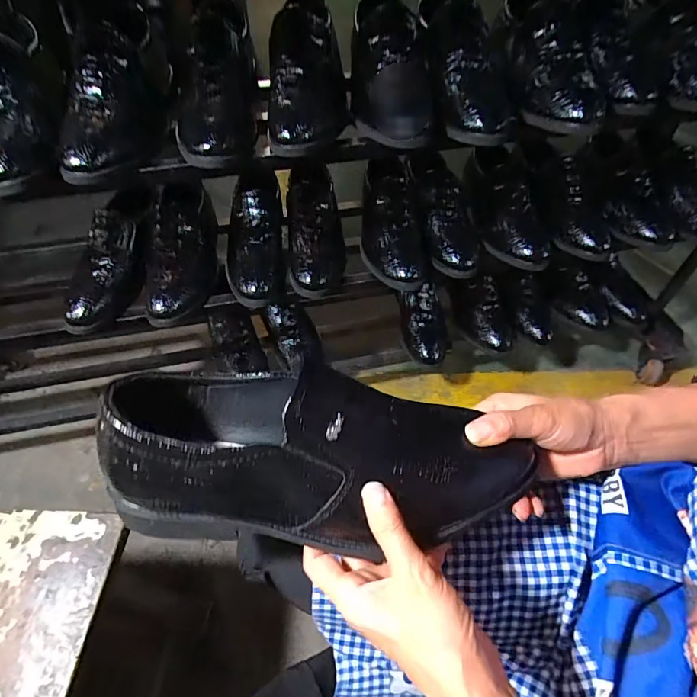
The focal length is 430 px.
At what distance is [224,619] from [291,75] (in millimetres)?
801

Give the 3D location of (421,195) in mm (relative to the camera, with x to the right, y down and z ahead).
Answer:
(116, -243, 678)

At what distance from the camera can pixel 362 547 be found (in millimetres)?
263

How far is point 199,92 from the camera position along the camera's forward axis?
1.494 ft

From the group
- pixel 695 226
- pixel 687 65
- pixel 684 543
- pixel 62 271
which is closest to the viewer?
pixel 684 543

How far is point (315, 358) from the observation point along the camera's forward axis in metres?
0.822

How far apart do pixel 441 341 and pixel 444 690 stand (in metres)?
0.682

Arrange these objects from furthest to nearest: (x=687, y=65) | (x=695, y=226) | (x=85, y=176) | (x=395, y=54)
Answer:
(x=695, y=226) → (x=687, y=65) → (x=395, y=54) → (x=85, y=176)

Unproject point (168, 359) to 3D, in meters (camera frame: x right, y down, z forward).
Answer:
(-0.370, 0.023, 0.874)

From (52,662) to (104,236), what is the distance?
19.83 inches

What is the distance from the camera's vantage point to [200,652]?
655 mm

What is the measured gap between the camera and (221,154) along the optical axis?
1.473ft

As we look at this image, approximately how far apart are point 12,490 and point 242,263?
0.652m

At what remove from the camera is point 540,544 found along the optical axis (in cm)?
33.7

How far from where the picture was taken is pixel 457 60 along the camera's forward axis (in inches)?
19.24

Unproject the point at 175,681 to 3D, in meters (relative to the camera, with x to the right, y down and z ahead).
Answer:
(-0.249, 0.478, 0.612)

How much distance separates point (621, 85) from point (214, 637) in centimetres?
96.5

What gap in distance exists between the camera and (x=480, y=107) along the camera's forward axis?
48.9 cm

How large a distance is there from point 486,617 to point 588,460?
5.63 inches

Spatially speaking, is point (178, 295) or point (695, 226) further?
point (695, 226)

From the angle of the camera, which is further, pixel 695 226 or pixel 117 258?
pixel 695 226

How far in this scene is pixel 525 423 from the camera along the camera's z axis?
0.954 feet

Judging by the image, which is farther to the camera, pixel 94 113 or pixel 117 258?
pixel 117 258
